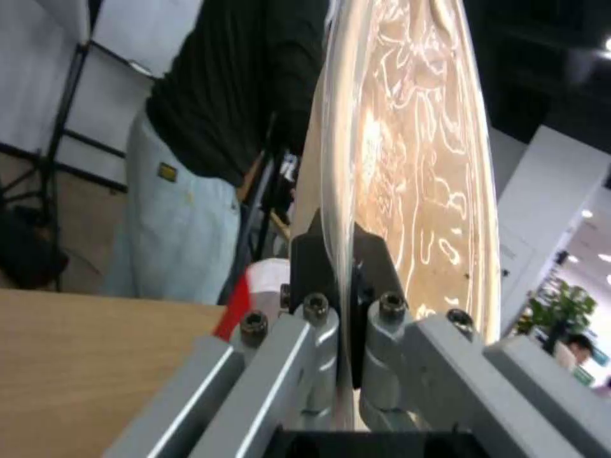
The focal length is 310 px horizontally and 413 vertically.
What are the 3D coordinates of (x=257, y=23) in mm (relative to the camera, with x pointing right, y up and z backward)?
(-114, 378, -754)

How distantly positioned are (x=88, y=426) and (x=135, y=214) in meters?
0.591

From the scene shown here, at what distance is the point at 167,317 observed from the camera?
606 millimetres

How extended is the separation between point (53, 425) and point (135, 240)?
58.9 cm

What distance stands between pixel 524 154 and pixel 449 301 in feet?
18.794

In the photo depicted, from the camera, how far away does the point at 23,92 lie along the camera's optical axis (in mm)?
2071

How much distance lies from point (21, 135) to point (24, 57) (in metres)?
0.396

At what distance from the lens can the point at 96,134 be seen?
2332 mm

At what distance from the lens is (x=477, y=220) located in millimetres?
187

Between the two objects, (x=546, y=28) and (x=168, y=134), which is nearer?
(x=168, y=134)

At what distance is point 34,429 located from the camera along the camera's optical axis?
0.341 m

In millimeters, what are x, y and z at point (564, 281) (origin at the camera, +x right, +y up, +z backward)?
(3881, -575, -4562)

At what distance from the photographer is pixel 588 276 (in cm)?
450.2

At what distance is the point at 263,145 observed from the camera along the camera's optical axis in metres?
1.023

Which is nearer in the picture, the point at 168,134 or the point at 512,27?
the point at 168,134

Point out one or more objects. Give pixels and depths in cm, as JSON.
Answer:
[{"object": "bowl", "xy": [419, 159], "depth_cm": 19.0}]

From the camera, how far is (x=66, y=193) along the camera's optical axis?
2132mm

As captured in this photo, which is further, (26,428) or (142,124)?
(142,124)
